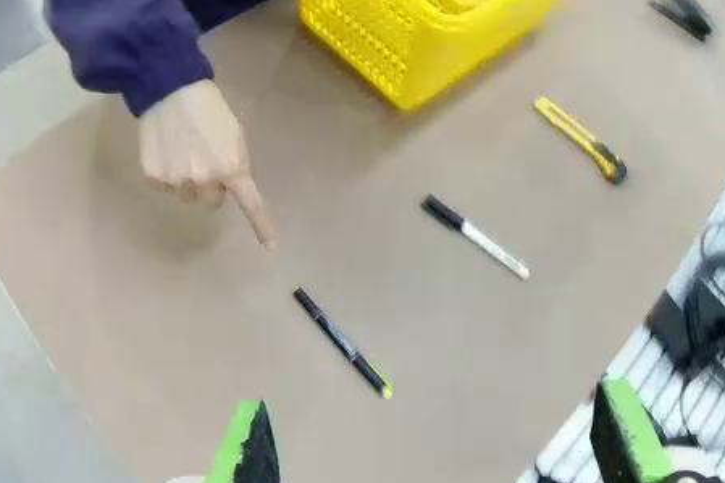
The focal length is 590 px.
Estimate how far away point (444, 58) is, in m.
0.560
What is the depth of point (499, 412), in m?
0.532
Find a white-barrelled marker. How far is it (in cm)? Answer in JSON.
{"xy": [475, 238], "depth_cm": 60.0}
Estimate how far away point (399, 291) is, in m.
0.566
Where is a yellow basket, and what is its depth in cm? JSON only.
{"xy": [365, 8], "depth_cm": 54.3}
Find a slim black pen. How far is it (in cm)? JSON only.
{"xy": [343, 344], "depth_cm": 52.7}
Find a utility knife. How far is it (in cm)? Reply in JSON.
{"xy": [582, 138], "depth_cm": 68.6}
